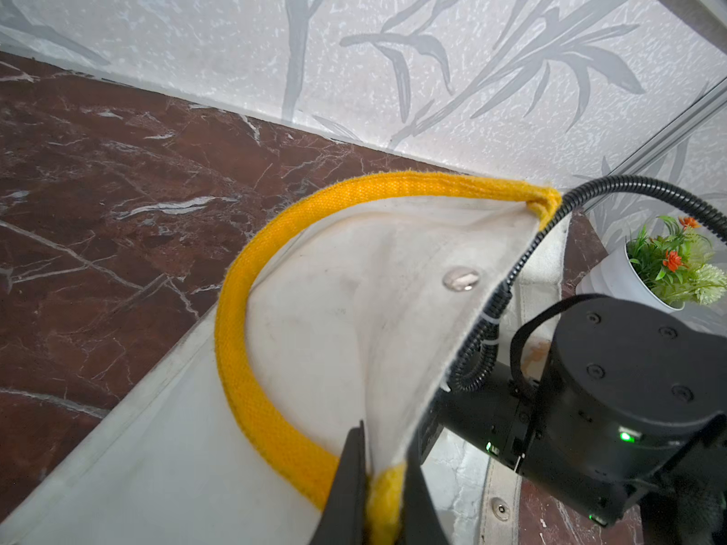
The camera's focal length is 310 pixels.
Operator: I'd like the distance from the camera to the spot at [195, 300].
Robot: 32.9 cm
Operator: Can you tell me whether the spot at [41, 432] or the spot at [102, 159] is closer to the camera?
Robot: the spot at [41, 432]
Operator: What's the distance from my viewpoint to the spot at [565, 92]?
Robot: 56.4 cm
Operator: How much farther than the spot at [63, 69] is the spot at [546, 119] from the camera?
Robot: 19.8 cm
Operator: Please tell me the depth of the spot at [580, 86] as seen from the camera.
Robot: 55.6 cm
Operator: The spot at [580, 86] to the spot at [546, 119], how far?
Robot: 7.3 cm
